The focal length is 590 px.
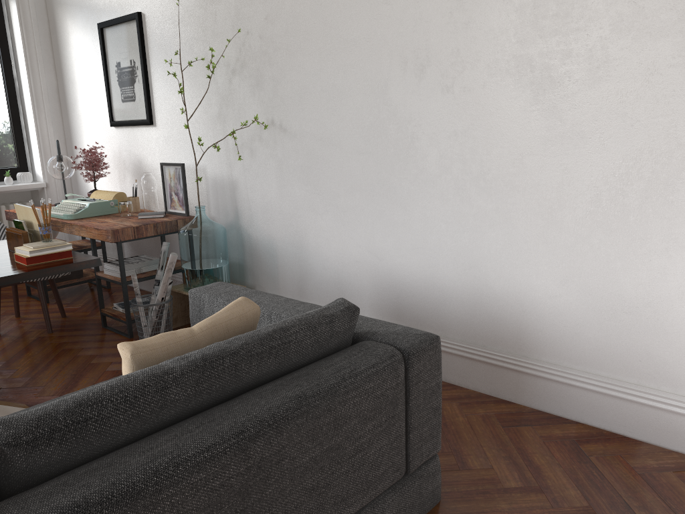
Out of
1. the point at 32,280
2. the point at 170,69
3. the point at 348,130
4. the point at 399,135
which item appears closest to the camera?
the point at 399,135

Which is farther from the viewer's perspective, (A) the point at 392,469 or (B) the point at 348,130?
(B) the point at 348,130

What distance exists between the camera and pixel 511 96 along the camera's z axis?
2627 mm

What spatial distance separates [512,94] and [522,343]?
3.78 ft

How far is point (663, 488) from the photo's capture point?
2193 mm

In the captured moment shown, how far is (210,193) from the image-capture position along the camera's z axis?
4.27 metres

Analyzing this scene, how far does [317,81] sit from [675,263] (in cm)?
207

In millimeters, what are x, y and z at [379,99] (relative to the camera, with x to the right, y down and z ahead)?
(195, -893, 3108)

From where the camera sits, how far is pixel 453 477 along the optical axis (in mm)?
2304

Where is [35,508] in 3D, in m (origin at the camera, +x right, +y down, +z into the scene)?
(-0.59, 0.46, 1.14)

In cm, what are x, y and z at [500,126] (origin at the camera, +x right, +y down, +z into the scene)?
(72, -65, 269)

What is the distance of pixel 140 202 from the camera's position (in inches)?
195

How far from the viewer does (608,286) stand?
2510 mm

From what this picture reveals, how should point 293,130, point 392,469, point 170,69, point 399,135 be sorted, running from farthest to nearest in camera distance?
point 170,69 > point 293,130 > point 399,135 > point 392,469

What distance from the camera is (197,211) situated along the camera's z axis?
153 inches

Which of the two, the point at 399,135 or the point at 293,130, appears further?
the point at 293,130

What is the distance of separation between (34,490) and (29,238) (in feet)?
7.18

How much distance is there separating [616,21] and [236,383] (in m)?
1.97

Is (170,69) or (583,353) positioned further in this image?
(170,69)

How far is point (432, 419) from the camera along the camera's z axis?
2.04m

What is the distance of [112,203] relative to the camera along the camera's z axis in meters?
4.42

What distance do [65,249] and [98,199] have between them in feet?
5.77

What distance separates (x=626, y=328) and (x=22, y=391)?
3.04 metres
